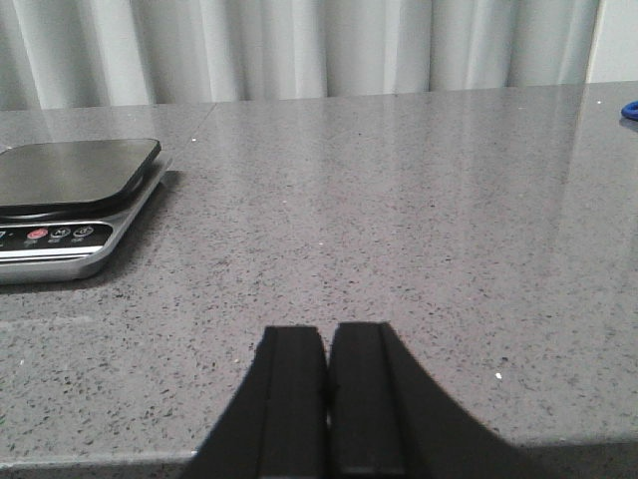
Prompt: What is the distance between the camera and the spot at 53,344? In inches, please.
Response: 10.2 inches

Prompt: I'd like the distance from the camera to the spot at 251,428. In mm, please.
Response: 72 millimetres

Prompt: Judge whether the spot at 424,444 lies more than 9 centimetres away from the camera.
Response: no

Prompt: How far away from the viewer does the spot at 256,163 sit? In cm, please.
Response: 50.1 centimetres

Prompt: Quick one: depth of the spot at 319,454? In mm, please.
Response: 68 millimetres

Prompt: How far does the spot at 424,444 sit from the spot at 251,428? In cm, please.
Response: 2.5 centimetres

